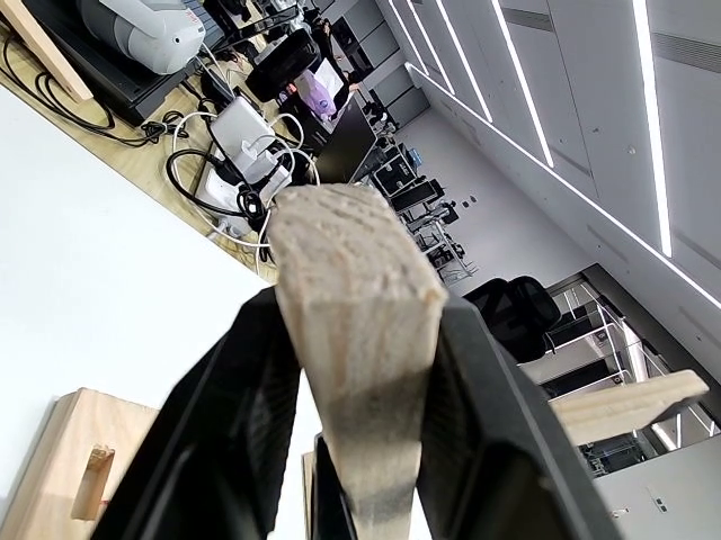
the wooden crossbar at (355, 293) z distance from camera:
5.6 cm
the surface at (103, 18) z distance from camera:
40.1 cm
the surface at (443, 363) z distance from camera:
6.0 cm
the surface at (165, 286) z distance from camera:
34.4 cm
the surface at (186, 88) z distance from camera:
63.5 cm
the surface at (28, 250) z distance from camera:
25.6 cm
